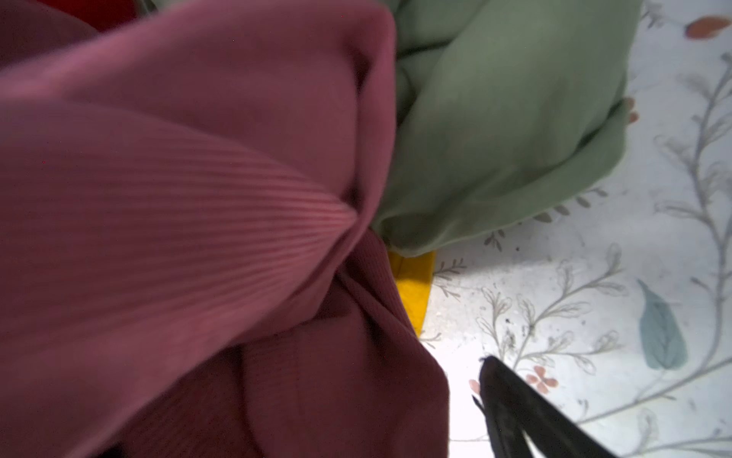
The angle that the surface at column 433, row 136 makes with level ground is 18 deg.
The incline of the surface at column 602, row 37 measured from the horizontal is 42 deg.
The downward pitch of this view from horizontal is 61 deg.
